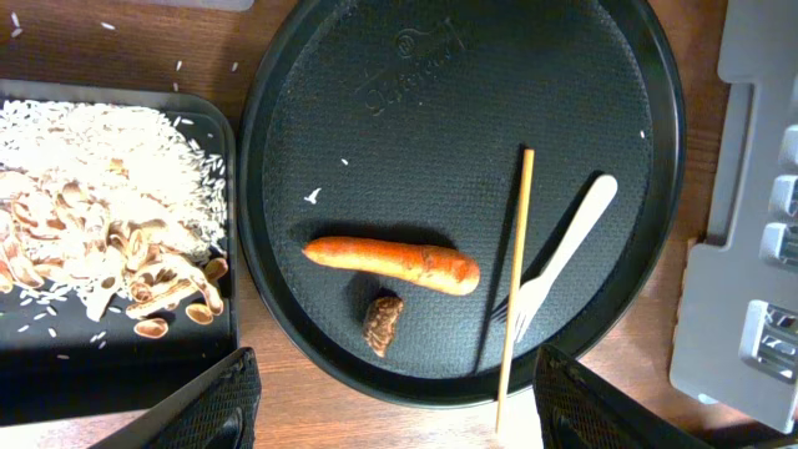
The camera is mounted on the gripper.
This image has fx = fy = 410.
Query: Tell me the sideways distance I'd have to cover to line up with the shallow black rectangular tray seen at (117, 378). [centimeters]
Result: Left by 18.4 cm
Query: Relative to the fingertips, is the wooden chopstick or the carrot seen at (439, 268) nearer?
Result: The carrot
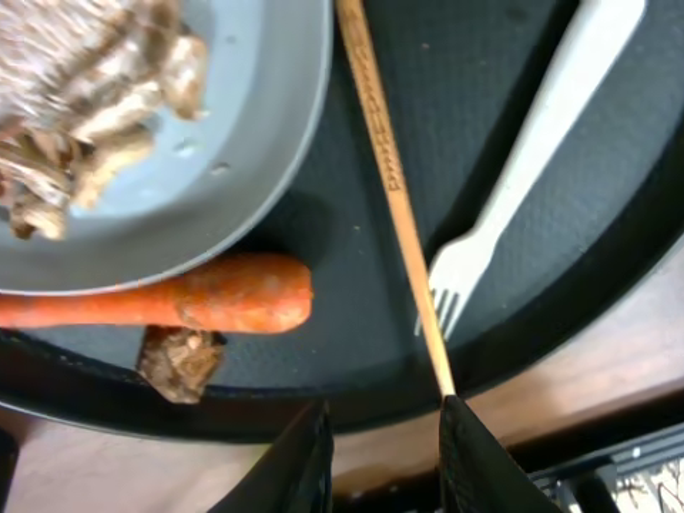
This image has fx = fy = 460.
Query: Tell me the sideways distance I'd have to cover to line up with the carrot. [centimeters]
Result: Left by 5.3 cm
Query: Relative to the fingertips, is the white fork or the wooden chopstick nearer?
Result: The wooden chopstick
